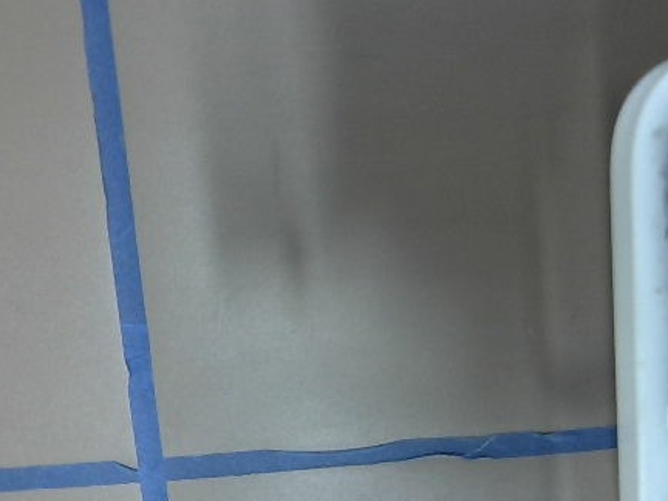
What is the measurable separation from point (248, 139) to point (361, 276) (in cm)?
6.7

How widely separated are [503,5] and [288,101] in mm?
87

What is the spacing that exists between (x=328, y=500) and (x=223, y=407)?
58mm

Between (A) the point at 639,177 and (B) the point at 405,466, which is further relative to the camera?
(B) the point at 405,466

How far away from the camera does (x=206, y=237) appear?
0.277 metres

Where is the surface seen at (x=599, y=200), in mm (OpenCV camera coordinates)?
(103, -20, 273)

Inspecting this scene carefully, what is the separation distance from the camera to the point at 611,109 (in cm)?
26.8

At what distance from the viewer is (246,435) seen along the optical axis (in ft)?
0.947

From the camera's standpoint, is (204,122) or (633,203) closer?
(633,203)

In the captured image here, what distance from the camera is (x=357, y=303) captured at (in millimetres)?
280

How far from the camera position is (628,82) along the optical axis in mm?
266

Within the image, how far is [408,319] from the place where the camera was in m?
0.281

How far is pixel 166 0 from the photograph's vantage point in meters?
0.264

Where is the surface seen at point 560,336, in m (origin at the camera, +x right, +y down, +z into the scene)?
(0.091, 0.034, 0.281)

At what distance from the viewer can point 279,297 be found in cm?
28.0

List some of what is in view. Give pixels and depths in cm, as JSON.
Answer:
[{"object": "white handle", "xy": [651, 323], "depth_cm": 14.1}]

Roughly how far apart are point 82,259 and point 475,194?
0.151 m

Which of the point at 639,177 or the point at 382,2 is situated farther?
the point at 382,2
